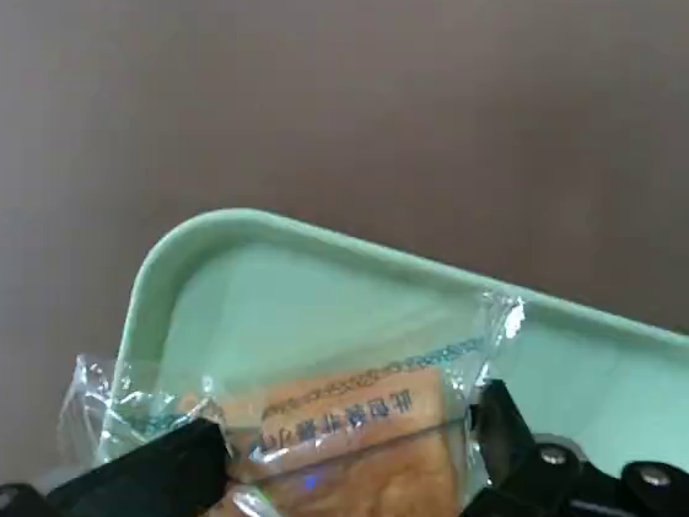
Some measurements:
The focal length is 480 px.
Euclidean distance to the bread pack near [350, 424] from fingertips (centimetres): 2.3
